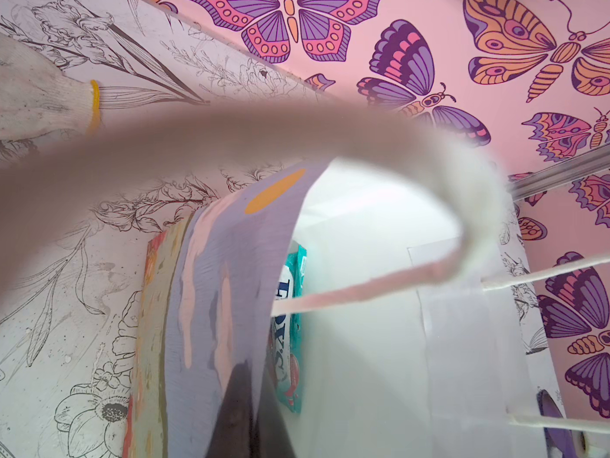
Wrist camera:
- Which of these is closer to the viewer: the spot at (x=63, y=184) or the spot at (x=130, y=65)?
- the spot at (x=63, y=184)
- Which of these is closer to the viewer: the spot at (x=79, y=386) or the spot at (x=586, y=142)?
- the spot at (x=79, y=386)
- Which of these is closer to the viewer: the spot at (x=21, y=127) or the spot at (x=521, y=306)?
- the spot at (x=21, y=127)
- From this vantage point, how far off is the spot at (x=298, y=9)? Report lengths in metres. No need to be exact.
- approximately 0.48 m
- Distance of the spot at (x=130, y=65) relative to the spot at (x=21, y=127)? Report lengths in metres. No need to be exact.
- approximately 0.17 m
